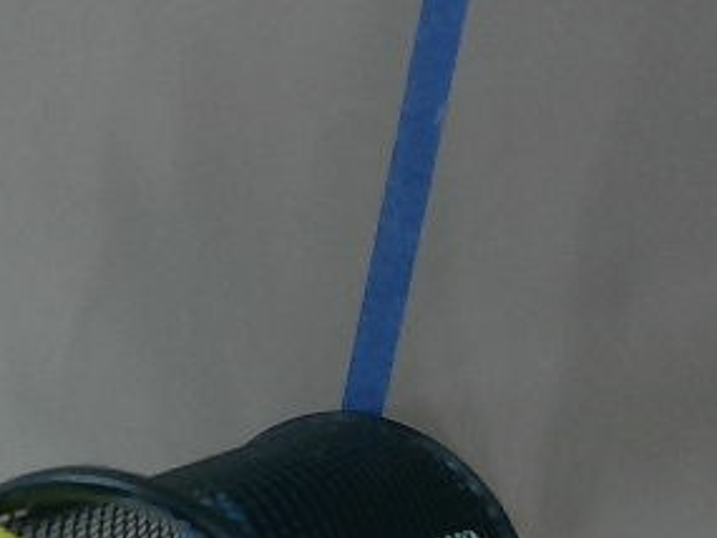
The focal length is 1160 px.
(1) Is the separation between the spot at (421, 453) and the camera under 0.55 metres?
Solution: Yes.
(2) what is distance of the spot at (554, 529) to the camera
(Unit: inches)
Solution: It's roughly 9 inches from the lens.
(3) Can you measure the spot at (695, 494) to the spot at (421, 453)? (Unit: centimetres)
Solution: 5 centimetres or so.
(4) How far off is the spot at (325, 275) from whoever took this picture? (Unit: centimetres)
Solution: Somewhere near 26 centimetres.
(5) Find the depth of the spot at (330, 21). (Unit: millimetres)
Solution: Depth: 256 millimetres.
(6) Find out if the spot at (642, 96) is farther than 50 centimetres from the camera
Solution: No.
